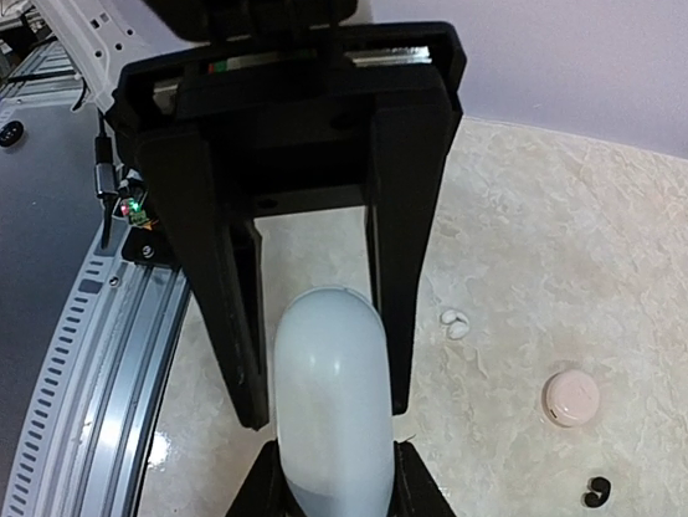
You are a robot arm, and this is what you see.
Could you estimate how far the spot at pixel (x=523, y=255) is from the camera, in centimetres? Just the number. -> 39.7
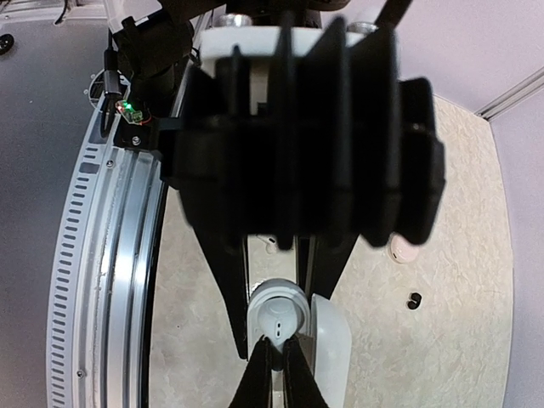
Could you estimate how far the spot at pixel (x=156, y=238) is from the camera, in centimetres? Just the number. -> 33.9
